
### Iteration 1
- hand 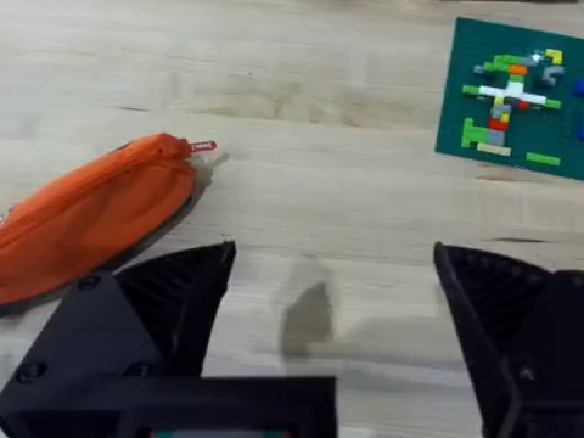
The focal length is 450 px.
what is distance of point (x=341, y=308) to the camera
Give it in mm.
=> 407
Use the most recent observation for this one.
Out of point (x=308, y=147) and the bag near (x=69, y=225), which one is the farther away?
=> point (x=308, y=147)

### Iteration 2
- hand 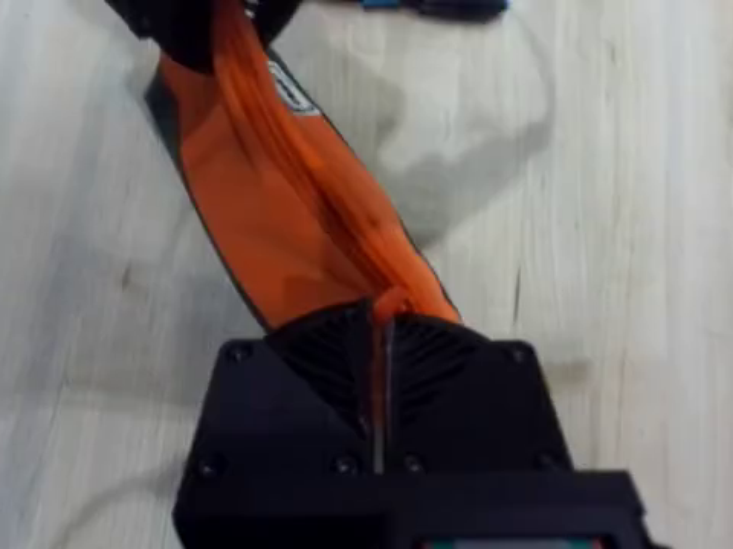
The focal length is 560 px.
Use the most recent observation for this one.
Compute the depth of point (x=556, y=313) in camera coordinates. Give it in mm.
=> 320
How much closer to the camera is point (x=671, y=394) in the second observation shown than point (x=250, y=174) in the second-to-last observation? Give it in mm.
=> 128
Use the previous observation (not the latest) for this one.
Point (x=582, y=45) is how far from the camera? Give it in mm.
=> 446
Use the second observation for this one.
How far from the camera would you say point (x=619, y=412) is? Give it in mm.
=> 314
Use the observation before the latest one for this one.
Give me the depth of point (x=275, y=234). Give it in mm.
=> 430
